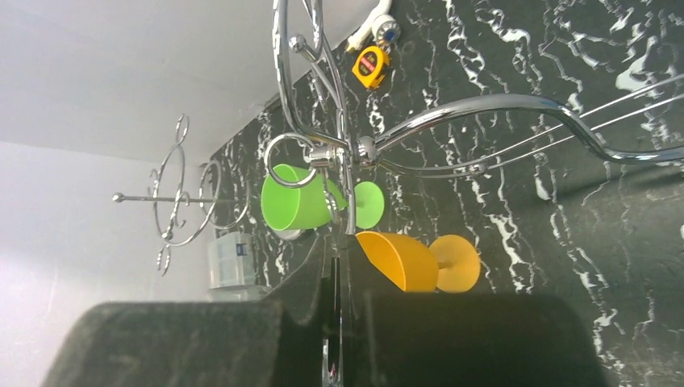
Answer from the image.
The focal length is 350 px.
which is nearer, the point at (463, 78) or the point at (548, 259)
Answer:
The point at (548, 259).
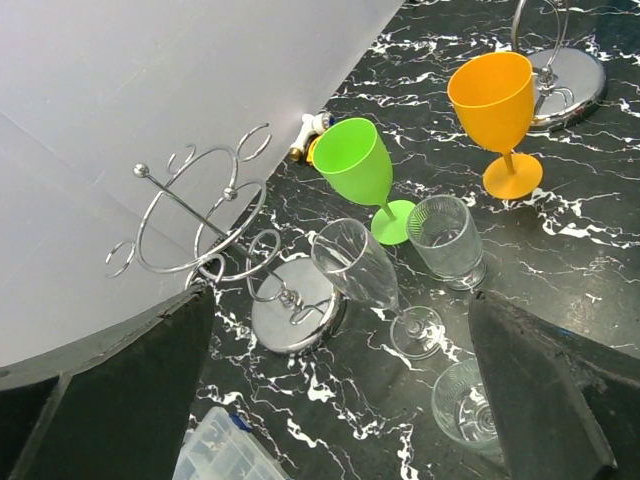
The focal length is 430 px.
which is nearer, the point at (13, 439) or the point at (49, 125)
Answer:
The point at (13, 439).
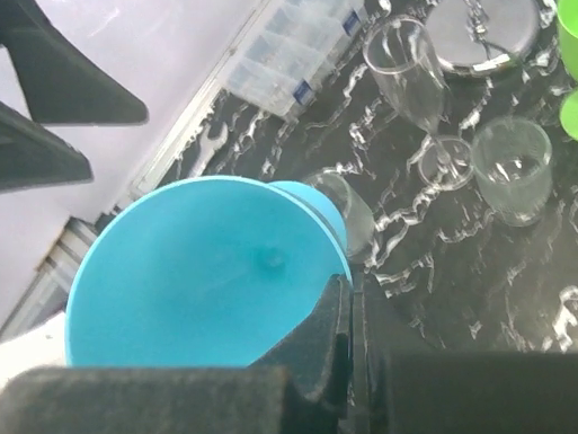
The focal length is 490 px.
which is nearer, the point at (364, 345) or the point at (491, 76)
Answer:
The point at (364, 345).
